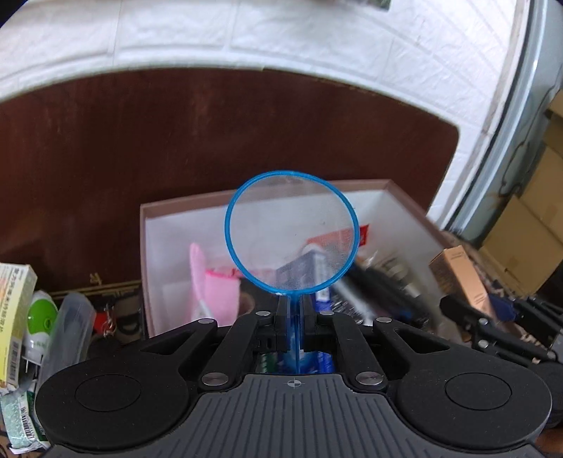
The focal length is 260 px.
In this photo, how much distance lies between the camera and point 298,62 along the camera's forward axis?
0.23 metres

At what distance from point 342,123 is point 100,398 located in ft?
0.94

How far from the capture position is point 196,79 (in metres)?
0.17

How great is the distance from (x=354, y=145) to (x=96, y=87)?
0.880 feet

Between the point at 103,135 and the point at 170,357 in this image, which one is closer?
the point at 170,357

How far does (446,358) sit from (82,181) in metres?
0.27

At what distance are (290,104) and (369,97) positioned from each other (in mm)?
96

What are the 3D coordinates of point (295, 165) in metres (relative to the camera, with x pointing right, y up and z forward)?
(0.003, 0.078, 0.267)

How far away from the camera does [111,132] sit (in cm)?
16.2

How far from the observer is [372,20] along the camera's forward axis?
0.705ft

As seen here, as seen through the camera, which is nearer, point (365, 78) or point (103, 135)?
point (103, 135)

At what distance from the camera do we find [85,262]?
0.713ft

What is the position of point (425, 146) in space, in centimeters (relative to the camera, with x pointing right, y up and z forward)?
(19.9, 14.0, 34.0)

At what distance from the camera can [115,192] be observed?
0.638 ft

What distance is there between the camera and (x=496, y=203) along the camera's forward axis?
0.83m

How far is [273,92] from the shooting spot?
20.6 centimetres

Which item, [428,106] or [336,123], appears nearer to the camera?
[336,123]
